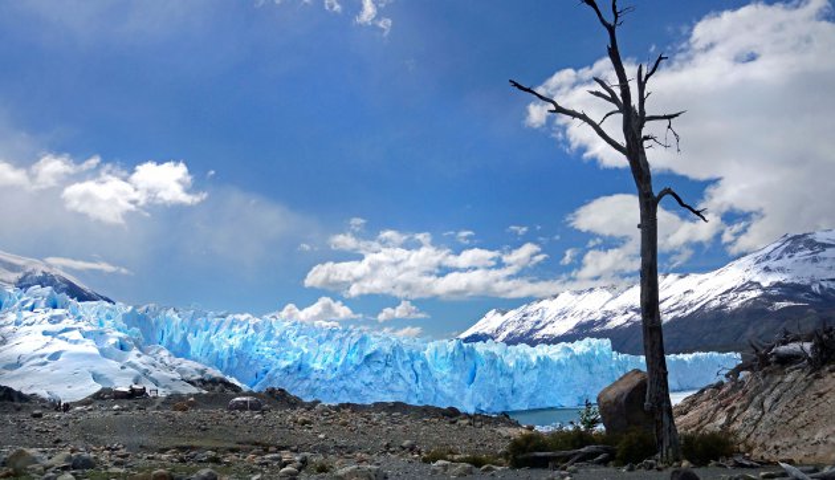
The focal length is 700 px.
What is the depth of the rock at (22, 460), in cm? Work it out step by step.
Edge pixels: (9, 469), (32, 451)
True size ≈ 31.5 cm
Apparent size = √((32 − 9)² + (469 − 451)²) = 29 px
Depth = focal length × true size ÷ apparent size = 700 × 31.5 ÷ 29 = 760.3 cm
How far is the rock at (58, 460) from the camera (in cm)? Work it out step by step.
Edge pixels: (44, 462), (71, 456)
True size ≈ 30.9 cm
Apparent size = √((71 − 44)² + (462 − 456)²) = 28 px
Depth = focal length × true size ÷ apparent size = 700 × 30.9 ÷ 28 = 772.5 cm
